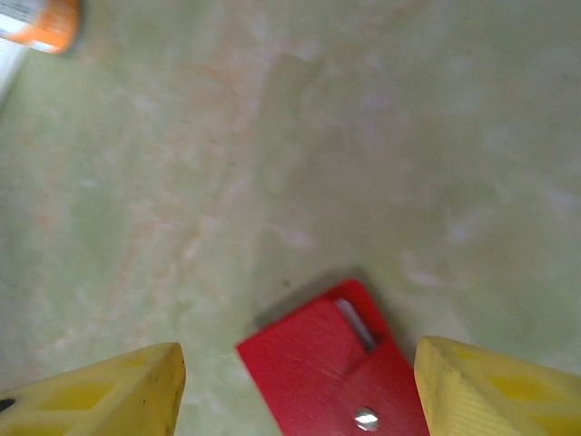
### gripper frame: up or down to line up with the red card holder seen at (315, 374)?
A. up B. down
B

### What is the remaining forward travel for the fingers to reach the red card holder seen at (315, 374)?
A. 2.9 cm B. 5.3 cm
B

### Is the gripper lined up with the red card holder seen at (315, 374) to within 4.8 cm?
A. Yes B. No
B

